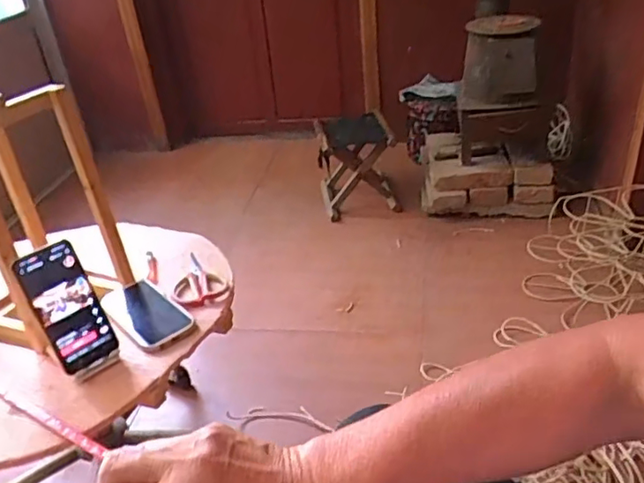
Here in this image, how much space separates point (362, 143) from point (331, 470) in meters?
1.477

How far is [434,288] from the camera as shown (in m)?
1.475

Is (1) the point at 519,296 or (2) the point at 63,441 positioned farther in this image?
(1) the point at 519,296

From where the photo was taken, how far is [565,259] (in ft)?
4.471

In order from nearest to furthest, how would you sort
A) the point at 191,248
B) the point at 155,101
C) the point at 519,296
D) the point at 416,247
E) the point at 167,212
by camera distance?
the point at 191,248 → the point at 519,296 → the point at 416,247 → the point at 167,212 → the point at 155,101

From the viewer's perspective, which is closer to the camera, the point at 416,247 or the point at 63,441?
the point at 63,441

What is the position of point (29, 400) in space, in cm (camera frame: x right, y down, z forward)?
(-36.6, 19.9, 73.8)

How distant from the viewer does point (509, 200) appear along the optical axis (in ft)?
5.528

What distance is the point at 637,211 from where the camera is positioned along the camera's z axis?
135.4 cm

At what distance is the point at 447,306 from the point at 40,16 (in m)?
1.675

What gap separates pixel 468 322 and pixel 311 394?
0.415 metres

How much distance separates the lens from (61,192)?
52.02 inches

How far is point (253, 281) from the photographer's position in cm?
152.0

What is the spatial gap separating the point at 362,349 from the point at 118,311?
2.066 ft

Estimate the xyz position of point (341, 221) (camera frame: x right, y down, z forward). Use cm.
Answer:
(6.1, -6.1, 180.3)

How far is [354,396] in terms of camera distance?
1.202m

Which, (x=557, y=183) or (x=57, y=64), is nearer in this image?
(x=557, y=183)

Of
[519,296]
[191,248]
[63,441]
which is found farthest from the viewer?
[519,296]

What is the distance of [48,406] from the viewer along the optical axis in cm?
72.4

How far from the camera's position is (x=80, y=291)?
2.460ft

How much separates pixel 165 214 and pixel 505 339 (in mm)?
1187

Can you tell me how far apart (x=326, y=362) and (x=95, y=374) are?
62.4cm

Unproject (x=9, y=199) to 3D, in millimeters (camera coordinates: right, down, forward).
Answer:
(-498, -67, 938)
